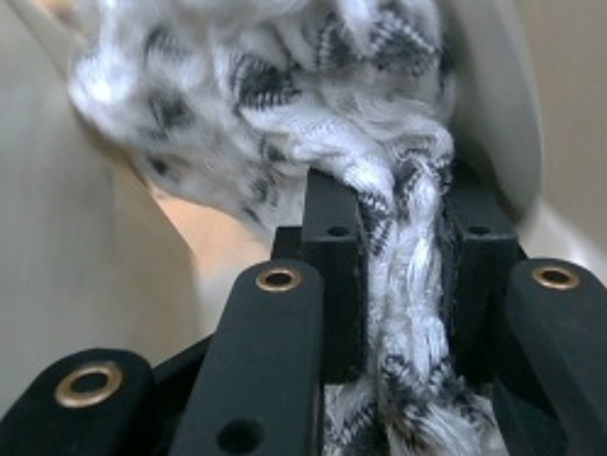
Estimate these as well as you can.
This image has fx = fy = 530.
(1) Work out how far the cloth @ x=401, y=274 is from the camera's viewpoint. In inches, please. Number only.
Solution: 3.4
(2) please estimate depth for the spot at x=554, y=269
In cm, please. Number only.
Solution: 7.2
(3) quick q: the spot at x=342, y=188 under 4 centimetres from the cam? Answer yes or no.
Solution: No
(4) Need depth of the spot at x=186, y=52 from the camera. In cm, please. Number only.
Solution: 9.8
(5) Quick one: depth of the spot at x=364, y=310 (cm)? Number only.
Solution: 8.5
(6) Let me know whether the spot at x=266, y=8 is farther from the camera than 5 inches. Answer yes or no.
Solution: No
